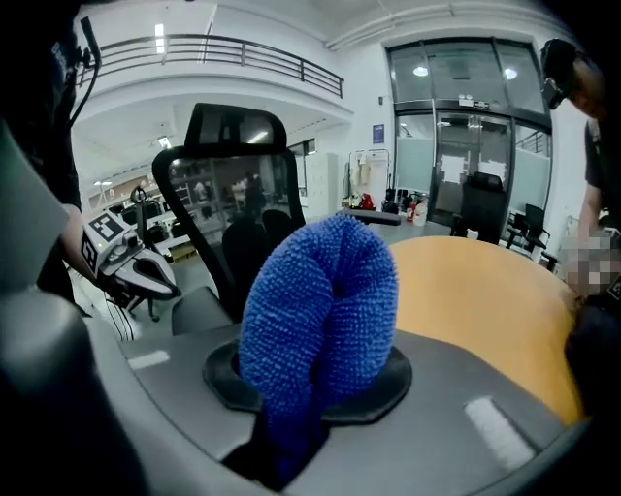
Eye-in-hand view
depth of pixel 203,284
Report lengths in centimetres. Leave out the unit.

140.4

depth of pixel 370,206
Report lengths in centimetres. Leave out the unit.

331.3

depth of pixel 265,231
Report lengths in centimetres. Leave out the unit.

51.3

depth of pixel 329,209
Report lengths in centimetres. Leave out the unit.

406.8

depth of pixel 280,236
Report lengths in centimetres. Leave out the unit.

55.6

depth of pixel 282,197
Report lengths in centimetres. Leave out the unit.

56.7

